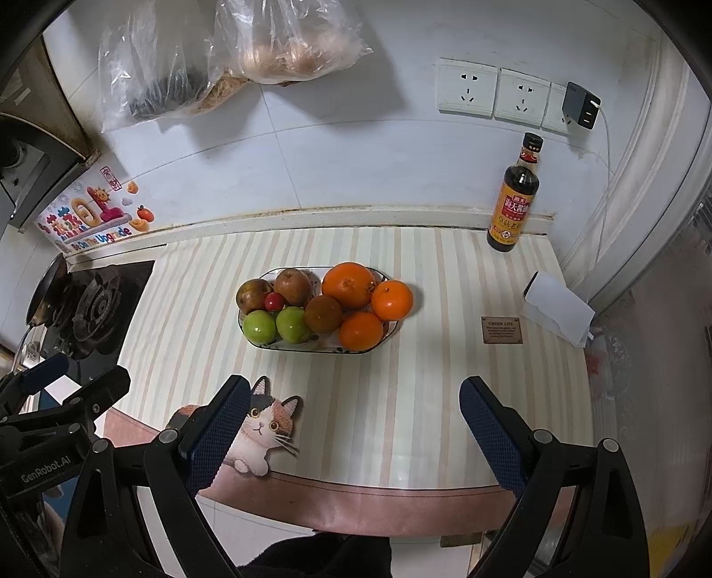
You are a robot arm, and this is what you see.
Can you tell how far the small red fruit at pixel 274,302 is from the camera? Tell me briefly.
41.2 centimeters or so.
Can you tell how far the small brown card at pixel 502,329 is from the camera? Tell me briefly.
40.8 centimeters or so.
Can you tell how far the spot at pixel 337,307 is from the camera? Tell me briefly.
38.2 centimeters or so.
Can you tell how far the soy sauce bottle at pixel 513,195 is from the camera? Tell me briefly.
37.0 centimeters or so.
